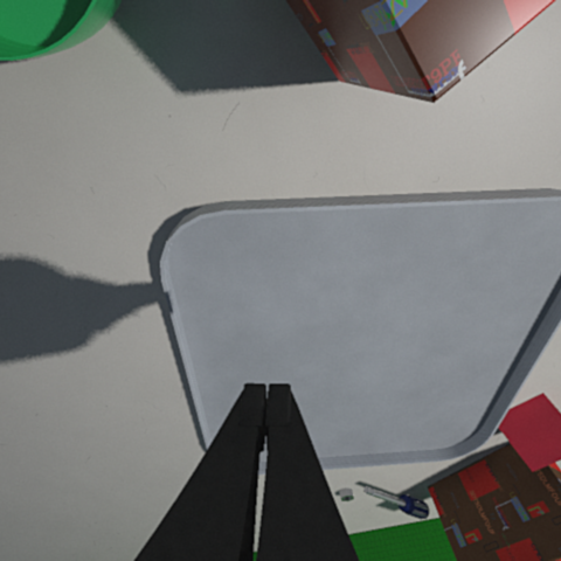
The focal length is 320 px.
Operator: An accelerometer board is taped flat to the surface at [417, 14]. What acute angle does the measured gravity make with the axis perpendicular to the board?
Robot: ~0°
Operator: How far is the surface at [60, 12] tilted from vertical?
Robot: ~90°
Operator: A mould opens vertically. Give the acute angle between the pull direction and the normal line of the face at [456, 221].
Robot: ~0°
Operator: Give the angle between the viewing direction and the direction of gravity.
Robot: ~34°
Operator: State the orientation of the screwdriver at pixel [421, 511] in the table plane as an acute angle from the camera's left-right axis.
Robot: ~38°
